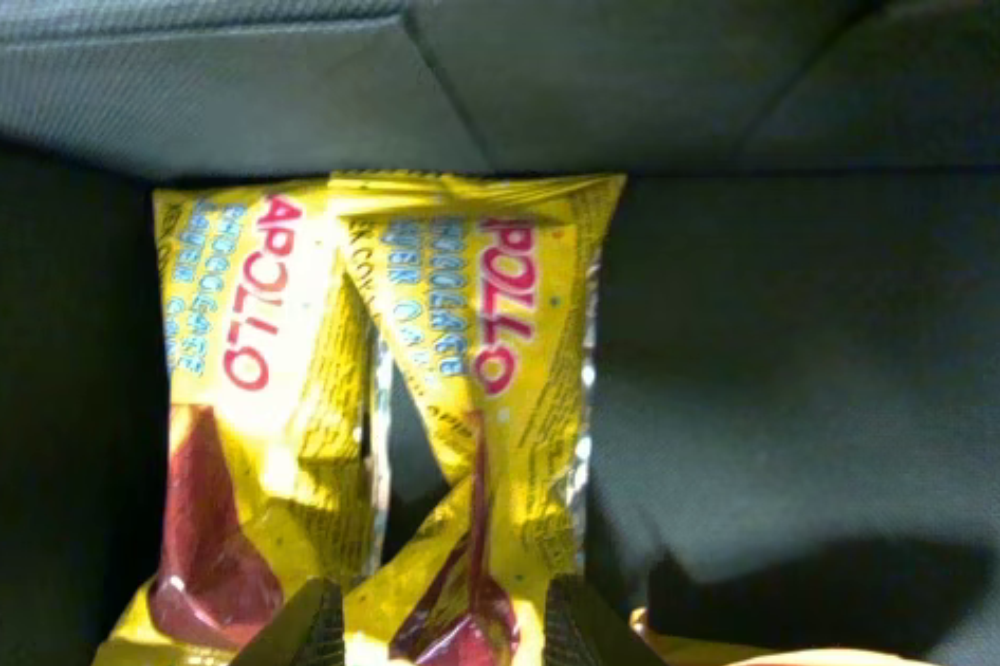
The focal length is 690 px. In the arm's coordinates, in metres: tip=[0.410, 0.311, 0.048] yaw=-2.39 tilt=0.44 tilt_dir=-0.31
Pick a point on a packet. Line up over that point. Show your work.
Packet: pixel (472, 252)
Going straight down, the gripper lands at: (447, 605)
Gap right in the image ≈ 0.001 m
Gap up in the image ≈ 0.054 m
Image right, in the arm's axes = (cos(yaw), sin(yaw)) = (cos(-2.39), sin(-2.39)) = (-0.731, -0.683)
Image up, in the arm's axes = (-sin(yaw), cos(yaw)) = (0.683, -0.731)
Move = gap right · image right + gap up · image up = 0.001 · (-0.731, -0.683) + 0.054 · (0.683, -0.731) = (0.036, -0.040) m
Goal = tip + move = (0.410, 0.311) + (0.036, -0.040) = (0.446, 0.271) m
Distance to move = √(0.036² + (-0.040)²) = 0.054 m
Already lined up (within 0.02 m)? 0.054 ≥ 0.02, so no
